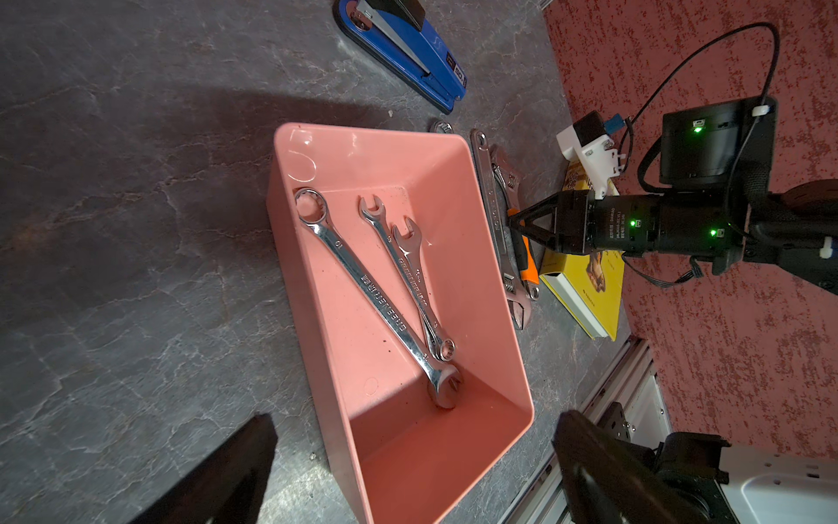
What's the range from the camera to the wrench at [443, 374], in centimeters? Use a full sentence.
Answer:
The camera is separated from the wrench at [443, 374] by 28.2 cm.
Lateral offset, tool tip to the wrench at [443, 374], in centimeters? Use a full sentence.
Answer:
The lateral shift required before the jaws line up with the wrench at [443, 374] is 2.6 cm right.
